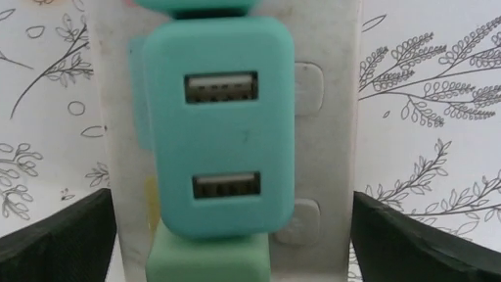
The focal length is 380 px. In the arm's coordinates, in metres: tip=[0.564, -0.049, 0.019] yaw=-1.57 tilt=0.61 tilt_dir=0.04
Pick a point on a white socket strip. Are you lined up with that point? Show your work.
White socket strip: pixel (322, 139)
Going straight down, the gripper lands at: (231, 197)
Offset right in the image: about 0.027 m
Offset up in the image: about 0.032 m
Image right, in the arm's axes = (cos(yaw), sin(yaw)) = (cos(-1.57), sin(-1.57)) = (0.001, -1.000)
Image up, in the arm's axes = (-sin(yaw), cos(yaw)) = (1.000, 0.001)
Move = offset right * image right + offset up * image up = 0.027 * (0.001, -1.000) + 0.032 * (1.000, 0.001) = (0.032, -0.027) m
Goal = tip + move = (0.564, -0.049) + (0.032, -0.027) = (0.596, -0.076) m
Length of the move = sqrt(0.032^2 + (-0.027)^2) = 0.042 m
Lined up (within 0.02 m)? 0.042 >= 0.02, so no
